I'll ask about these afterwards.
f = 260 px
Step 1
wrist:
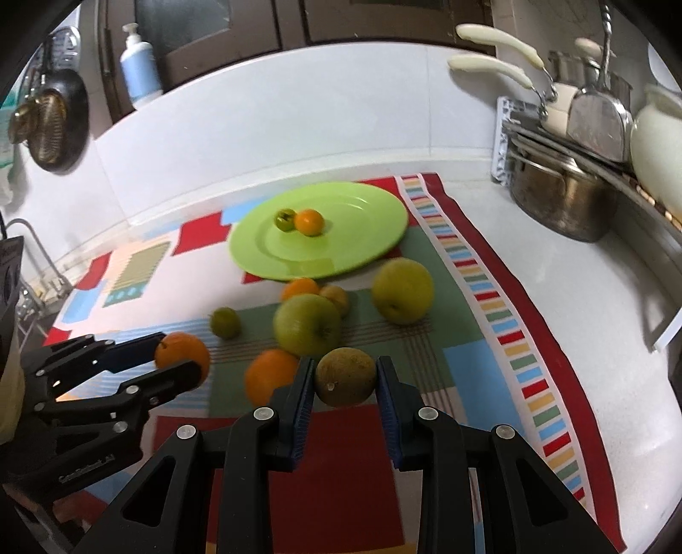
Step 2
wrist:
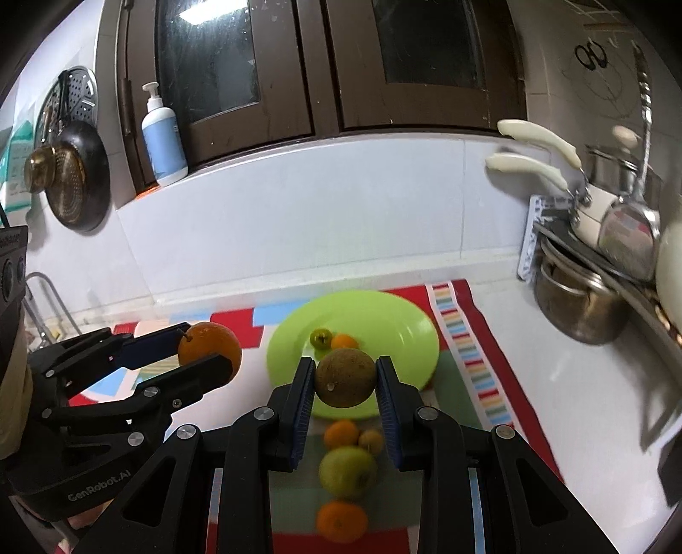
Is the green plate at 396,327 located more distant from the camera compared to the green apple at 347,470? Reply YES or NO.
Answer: YES
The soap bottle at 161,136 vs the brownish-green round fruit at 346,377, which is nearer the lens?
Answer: The brownish-green round fruit
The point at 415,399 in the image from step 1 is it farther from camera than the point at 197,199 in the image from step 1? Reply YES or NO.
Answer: NO
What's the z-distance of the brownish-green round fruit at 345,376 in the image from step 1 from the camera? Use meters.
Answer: 0.103 m
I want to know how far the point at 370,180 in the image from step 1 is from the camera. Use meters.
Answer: 0.391 m
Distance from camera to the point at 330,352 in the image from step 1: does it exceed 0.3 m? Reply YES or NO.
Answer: NO
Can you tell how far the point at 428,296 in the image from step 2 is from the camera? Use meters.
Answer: 0.398 m
